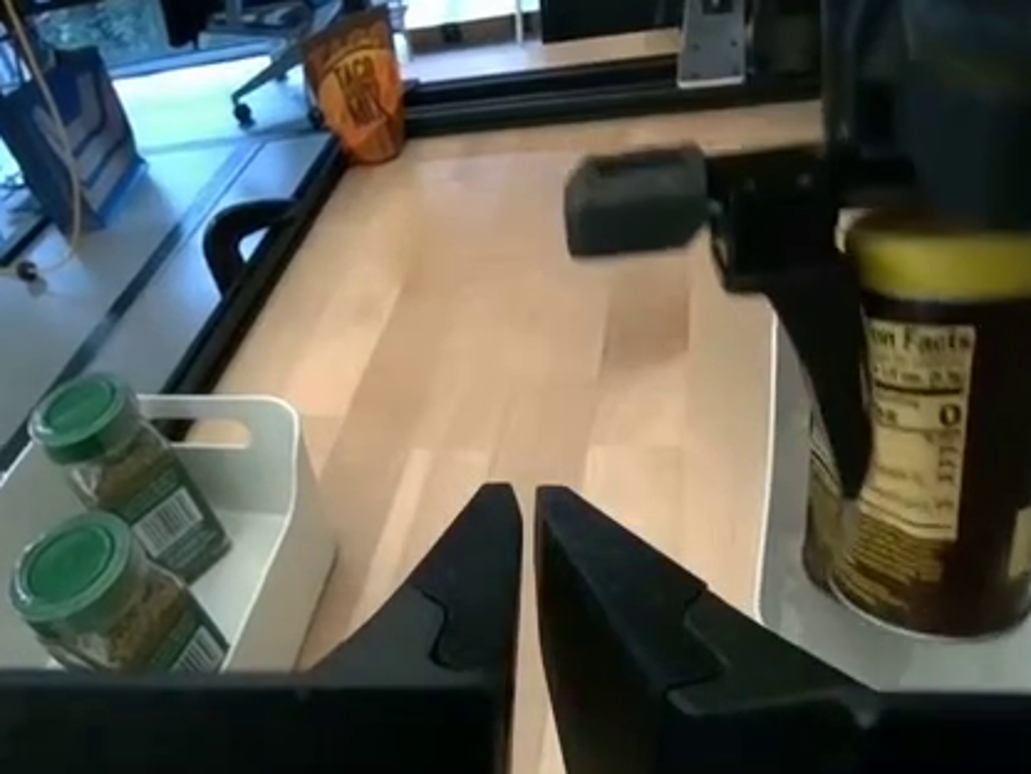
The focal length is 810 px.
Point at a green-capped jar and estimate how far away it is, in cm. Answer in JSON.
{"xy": [95, 437], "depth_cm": 32.8}
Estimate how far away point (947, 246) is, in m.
0.172
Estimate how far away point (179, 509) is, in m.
0.370
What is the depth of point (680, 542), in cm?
35.6
